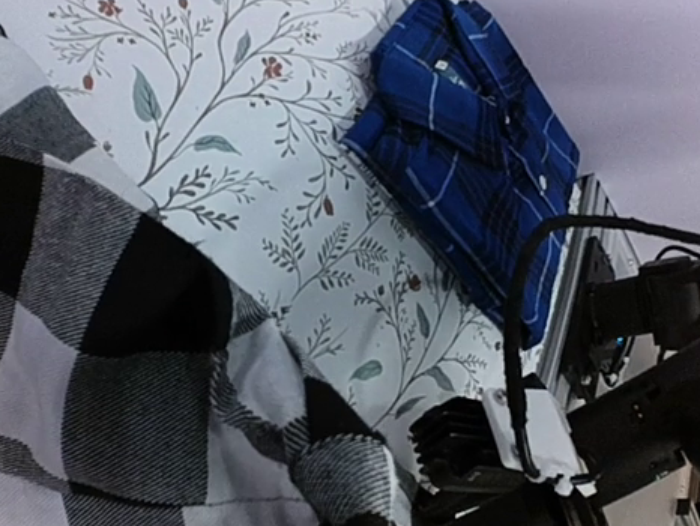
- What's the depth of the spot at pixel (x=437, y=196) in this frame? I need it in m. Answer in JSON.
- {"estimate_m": 0.314}
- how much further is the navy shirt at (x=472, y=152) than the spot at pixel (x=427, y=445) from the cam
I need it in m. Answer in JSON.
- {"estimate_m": 0.160}
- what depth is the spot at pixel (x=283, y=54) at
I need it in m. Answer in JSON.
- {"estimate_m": 0.305}
